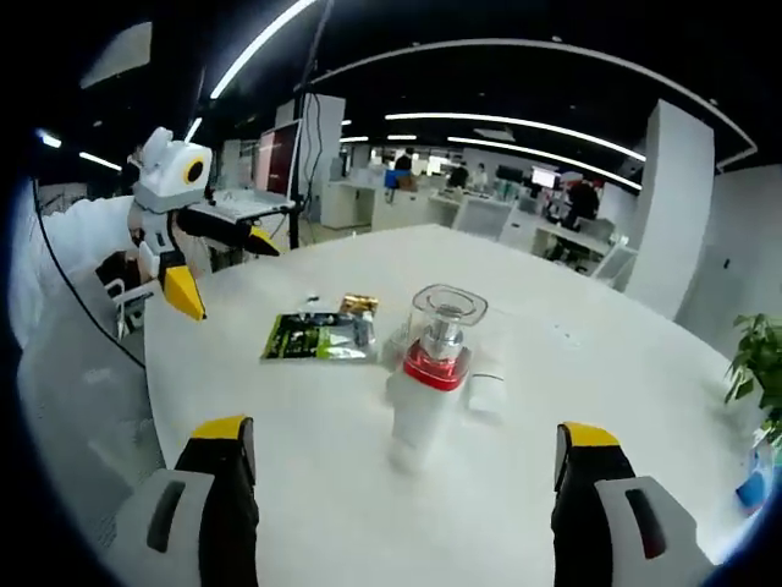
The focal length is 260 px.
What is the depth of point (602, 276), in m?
1.467
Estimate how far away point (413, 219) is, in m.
2.838
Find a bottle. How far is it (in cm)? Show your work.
Location: (424, 388)
Edge pixels: (399, 369), (460, 389)
Apparent size = sqrt((460 - 399)**2 + (389 - 369)**2) = 64 px
Real size ~ 4.0 cm
Distance from the camera = focal length * real size / apparent size = 260 * 4.0 / 64 = 16.2 cm
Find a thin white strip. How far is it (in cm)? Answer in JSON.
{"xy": [455, 140], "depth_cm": 473.6}
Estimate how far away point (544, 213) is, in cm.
338.8
